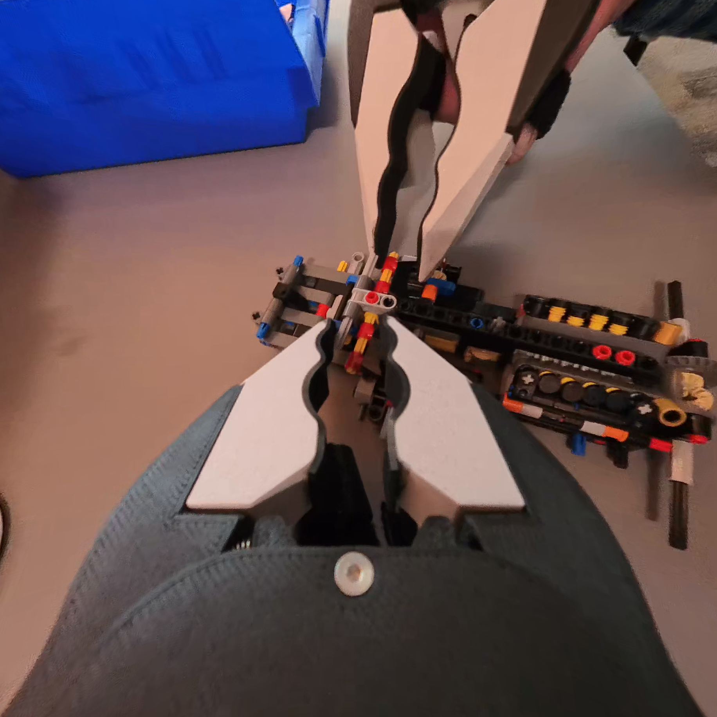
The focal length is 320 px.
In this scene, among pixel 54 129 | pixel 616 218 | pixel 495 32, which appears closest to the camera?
pixel 495 32

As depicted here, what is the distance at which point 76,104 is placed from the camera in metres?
0.213

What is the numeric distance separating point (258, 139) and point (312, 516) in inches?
10.45

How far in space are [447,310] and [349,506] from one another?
102mm

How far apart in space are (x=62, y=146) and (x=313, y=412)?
32.2cm

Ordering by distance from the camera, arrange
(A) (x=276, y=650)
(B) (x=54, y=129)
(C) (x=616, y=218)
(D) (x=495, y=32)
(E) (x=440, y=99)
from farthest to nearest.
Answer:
1. (B) (x=54, y=129)
2. (C) (x=616, y=218)
3. (E) (x=440, y=99)
4. (D) (x=495, y=32)
5. (A) (x=276, y=650)

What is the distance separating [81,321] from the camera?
0.210m

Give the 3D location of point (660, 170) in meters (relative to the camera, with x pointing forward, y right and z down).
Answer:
(0.193, 0.185, -0.115)

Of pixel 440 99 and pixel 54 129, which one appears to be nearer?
pixel 440 99

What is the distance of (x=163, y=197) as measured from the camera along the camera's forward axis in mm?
243

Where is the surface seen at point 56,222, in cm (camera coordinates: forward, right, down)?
(24.9, -24.1, -10.9)

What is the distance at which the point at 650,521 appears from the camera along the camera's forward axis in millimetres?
132

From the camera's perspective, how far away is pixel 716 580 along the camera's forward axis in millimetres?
123

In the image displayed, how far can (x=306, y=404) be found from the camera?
8.8 cm

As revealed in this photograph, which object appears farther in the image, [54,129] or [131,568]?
[54,129]

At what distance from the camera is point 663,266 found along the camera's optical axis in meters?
0.171

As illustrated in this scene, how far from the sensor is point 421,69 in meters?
0.130

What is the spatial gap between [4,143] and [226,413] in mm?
339

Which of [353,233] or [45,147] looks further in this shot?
[45,147]

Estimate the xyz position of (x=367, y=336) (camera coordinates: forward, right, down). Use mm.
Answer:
(149, 4, -10)

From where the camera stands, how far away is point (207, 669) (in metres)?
0.041

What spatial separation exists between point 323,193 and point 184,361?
148 mm

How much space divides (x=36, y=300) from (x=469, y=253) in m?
0.298
